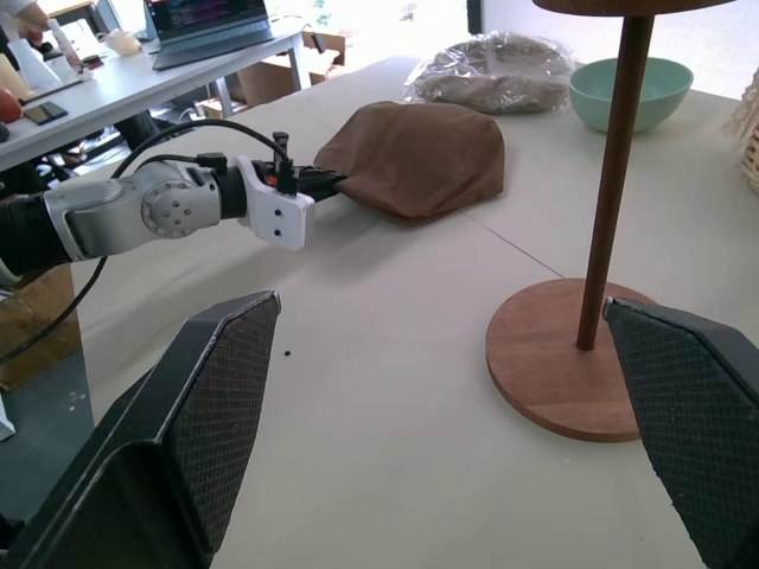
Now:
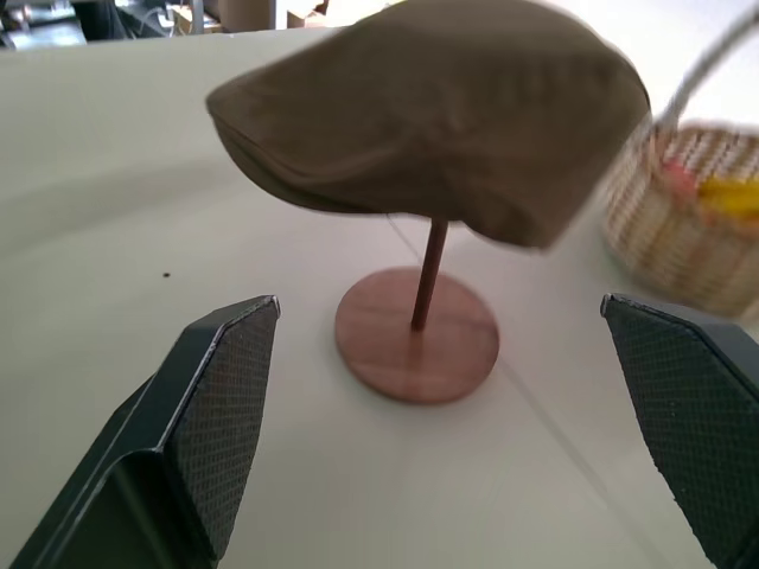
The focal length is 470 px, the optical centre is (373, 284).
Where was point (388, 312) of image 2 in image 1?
[546, 335]
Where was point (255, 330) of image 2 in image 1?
on the gripper
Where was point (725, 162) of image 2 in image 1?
out of view
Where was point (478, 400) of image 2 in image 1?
hidden
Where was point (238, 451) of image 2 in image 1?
on the gripper
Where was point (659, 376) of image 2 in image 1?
on the gripper
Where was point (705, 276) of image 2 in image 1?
out of view
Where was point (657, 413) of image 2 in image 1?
on the gripper
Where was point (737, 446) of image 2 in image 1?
on the gripper
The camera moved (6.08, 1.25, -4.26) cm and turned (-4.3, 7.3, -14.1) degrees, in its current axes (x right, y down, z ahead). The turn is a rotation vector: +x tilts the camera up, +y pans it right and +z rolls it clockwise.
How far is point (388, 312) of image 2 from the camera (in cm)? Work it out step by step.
In image 1: (546, 335)
Lens distortion: small
With the camera's turn undone = (546, 335) rotated by (4.3, -7.3, 14.1) degrees = (468, 330)
Shift in x = 468 - 388 = 80 px
Pixels from centre = 468 - 373 = 95 px
Depth = (focal length × move right - pixels from centre × move ahead) / shift = (470 × 6.08 - 95 × (-4.26)) / 80 = (2857.6 - (-404.7)) / 80 = 3262.3 / 80 = 40.8 cm
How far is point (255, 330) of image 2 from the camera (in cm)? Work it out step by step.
In image 1: it moves with the camera, so can't triangulate
Estimated depth ≈ 9.0 cm
